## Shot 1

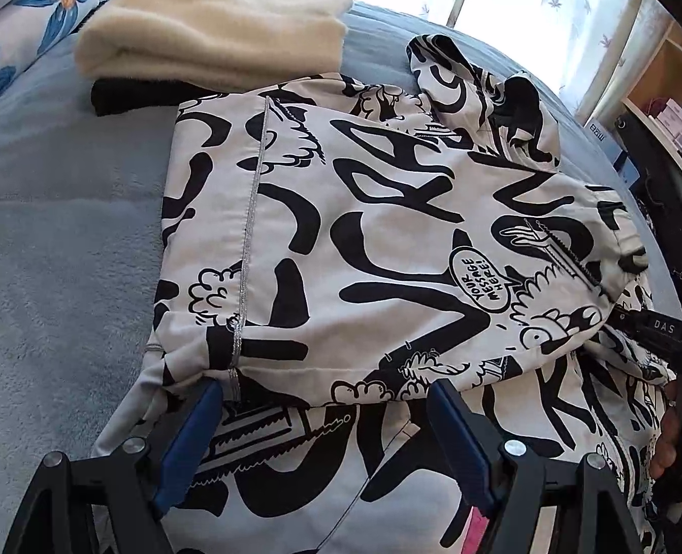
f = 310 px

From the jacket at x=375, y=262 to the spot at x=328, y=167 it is 73mm.
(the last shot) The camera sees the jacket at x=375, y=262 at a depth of 171mm.
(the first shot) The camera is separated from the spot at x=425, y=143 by 254mm.
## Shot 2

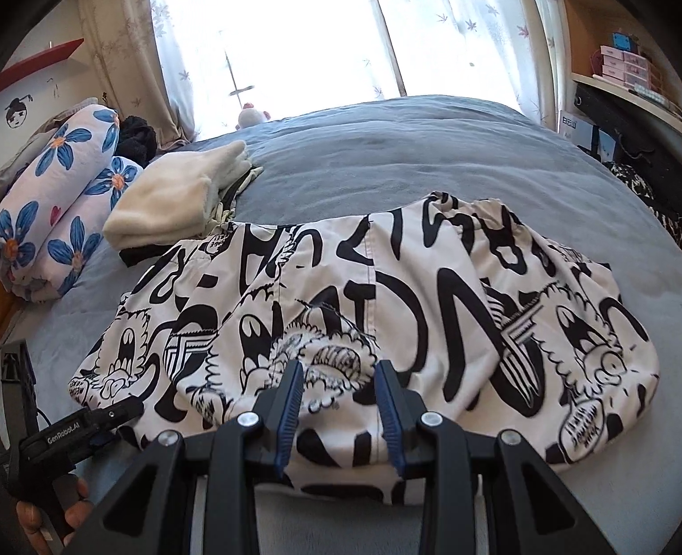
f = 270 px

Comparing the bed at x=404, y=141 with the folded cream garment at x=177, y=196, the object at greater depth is the bed.
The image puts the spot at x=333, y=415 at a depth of 141mm.
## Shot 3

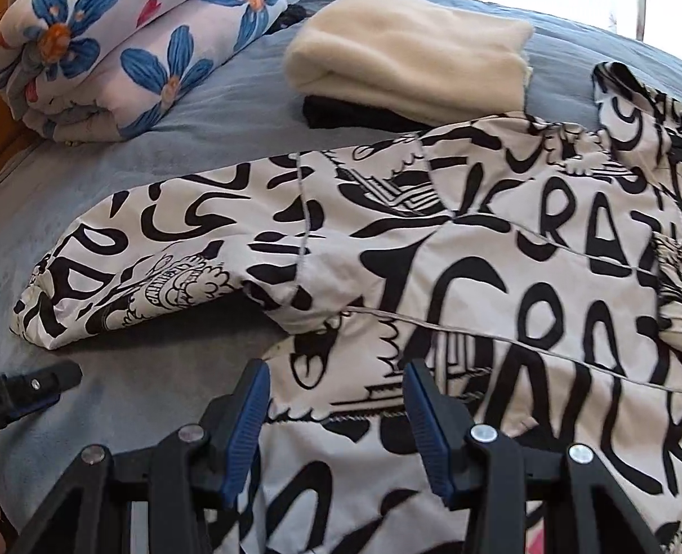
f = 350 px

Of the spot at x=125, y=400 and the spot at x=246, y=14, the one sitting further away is the spot at x=246, y=14.
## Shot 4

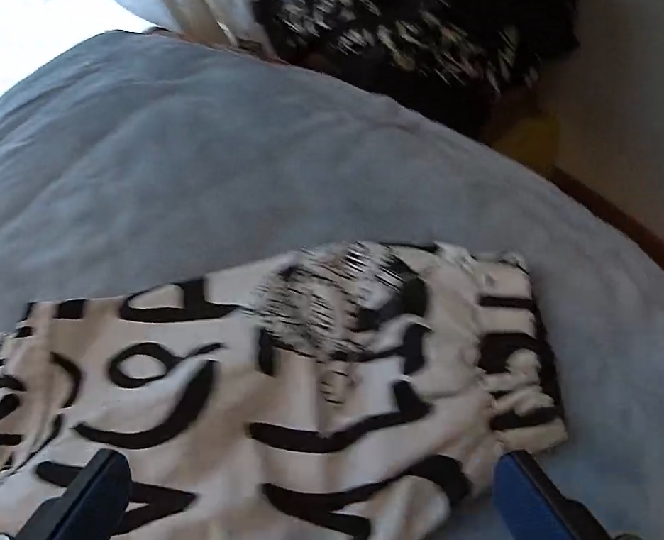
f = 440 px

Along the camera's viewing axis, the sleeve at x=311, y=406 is 205mm out.
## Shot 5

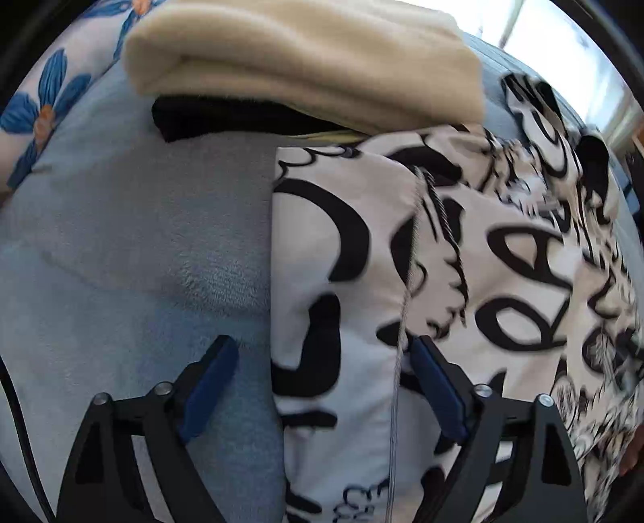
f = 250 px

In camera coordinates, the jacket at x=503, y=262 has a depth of 120mm.
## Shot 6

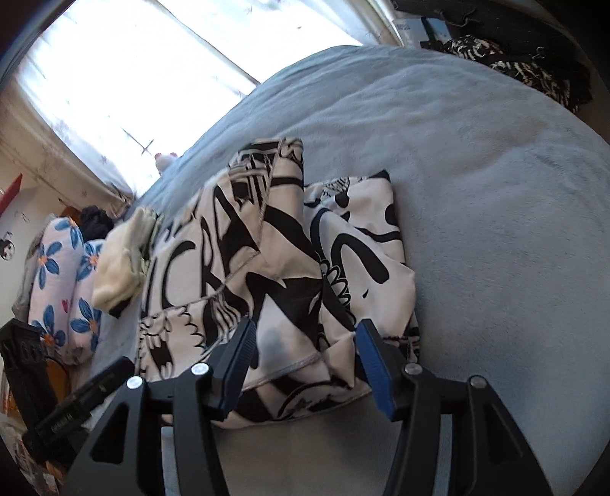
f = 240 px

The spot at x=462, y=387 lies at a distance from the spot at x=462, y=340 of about 77mm.
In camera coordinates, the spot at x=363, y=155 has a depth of 268mm.
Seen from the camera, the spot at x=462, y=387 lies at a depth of 62mm.
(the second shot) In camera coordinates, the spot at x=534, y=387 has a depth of 145mm.
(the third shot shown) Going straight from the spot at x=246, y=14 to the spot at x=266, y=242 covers 636mm.
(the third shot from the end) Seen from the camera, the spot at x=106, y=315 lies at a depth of 293mm.
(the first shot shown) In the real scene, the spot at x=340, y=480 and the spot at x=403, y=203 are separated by 170mm, point to point.
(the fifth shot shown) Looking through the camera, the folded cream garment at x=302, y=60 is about 105mm away.
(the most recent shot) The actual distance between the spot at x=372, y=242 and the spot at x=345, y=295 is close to 46mm.
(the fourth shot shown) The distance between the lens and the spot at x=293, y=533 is 163mm.
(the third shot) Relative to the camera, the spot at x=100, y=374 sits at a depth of 208mm.
